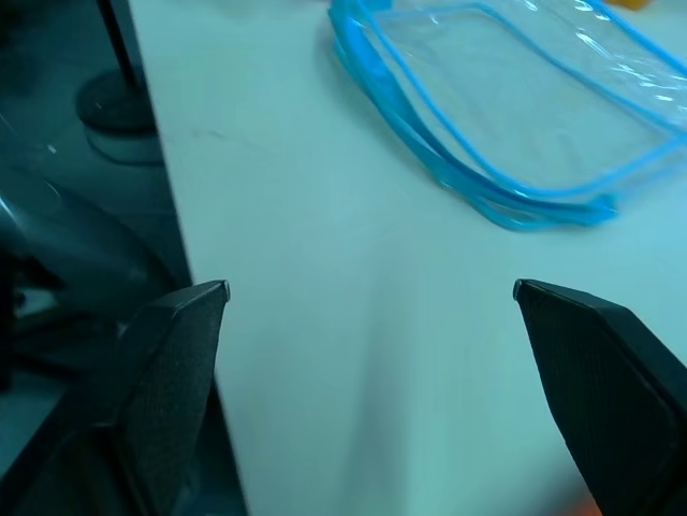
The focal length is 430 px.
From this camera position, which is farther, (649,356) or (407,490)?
(407,490)

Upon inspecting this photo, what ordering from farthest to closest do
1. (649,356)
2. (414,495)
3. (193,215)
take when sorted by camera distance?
(193,215) > (414,495) > (649,356)

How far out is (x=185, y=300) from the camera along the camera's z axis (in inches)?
3.17

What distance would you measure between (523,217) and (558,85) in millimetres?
142

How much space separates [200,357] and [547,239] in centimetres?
20.9

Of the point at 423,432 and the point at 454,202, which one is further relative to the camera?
the point at 454,202

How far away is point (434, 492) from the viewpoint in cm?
15.2

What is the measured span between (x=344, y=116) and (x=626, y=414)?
250 mm

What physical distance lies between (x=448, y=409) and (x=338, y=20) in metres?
0.277

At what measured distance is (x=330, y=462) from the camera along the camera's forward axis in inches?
6.14

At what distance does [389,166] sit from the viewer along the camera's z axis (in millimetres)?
257

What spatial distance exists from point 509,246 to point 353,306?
0.311 ft

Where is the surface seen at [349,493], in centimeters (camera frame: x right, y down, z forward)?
(0.4, 8.4, 15.0)

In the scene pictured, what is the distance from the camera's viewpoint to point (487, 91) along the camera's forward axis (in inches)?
11.68

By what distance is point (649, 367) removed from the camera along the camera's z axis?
0.062 metres

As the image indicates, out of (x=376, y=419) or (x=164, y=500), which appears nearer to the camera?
(x=164, y=500)

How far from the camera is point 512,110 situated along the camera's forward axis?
28.7cm

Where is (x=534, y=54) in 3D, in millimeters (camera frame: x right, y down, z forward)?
(153, -159, 331)

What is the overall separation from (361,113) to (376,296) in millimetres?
142

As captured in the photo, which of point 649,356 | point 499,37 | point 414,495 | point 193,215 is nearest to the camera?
point 649,356

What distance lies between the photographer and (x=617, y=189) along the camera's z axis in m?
0.254

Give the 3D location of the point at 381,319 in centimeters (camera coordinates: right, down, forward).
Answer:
(1.9, 2.8, 19.3)

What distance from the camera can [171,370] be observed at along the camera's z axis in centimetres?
6.8
